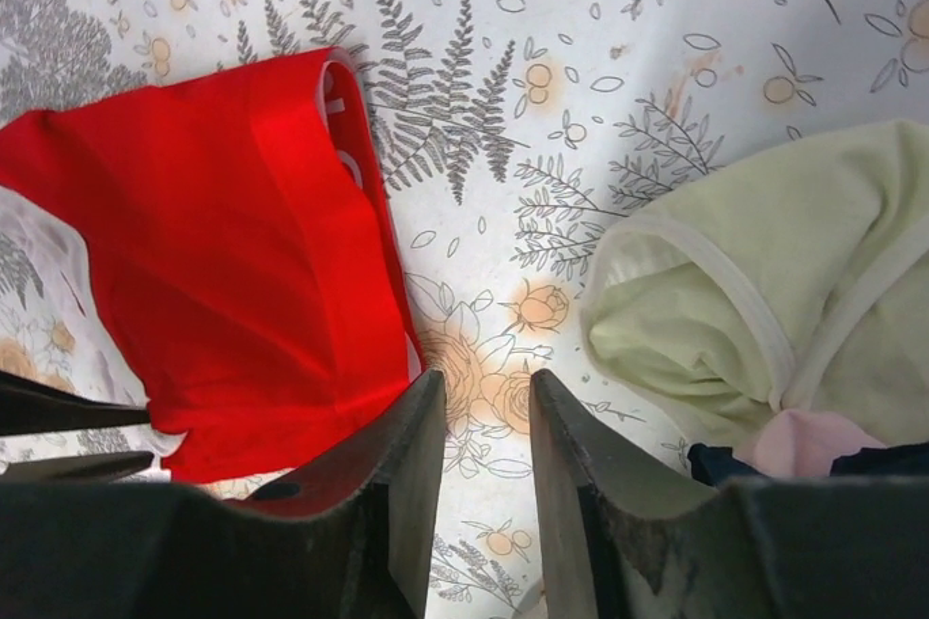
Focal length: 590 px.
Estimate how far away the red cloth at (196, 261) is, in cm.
27.6
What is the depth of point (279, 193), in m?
0.245
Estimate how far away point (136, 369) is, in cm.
29.6
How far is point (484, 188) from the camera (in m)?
0.224
